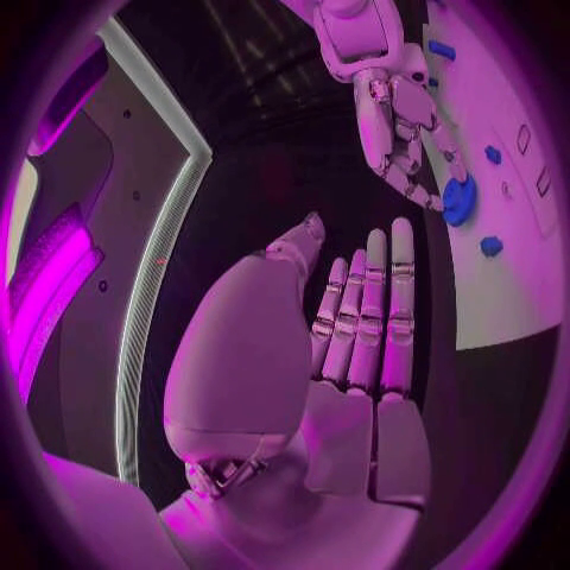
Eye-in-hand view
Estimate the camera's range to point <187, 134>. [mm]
1112 mm from the camera.
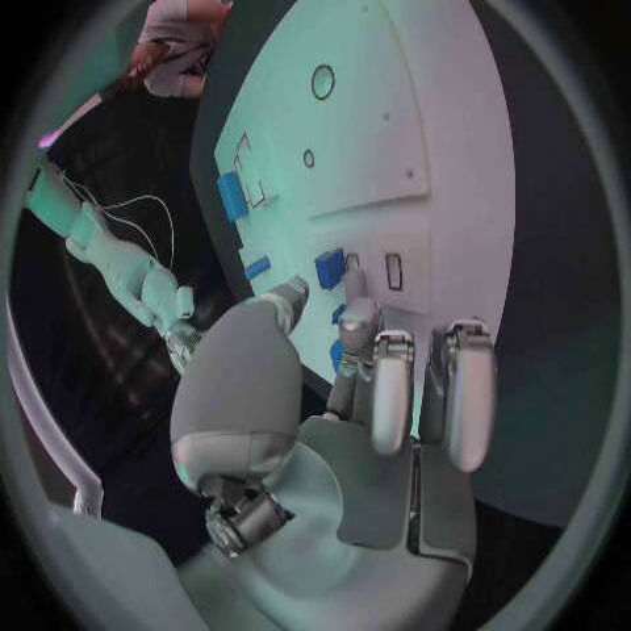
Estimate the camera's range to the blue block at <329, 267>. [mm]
139 mm from the camera.
